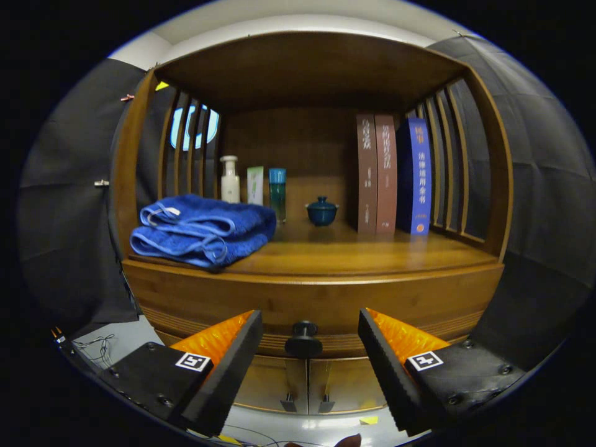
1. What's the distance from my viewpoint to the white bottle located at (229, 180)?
17.0 in
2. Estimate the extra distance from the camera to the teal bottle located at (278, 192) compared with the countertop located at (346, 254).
7.3 in
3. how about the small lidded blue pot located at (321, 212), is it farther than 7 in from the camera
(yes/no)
yes
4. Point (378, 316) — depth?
4.6 in
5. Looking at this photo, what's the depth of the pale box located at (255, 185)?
17.4 in
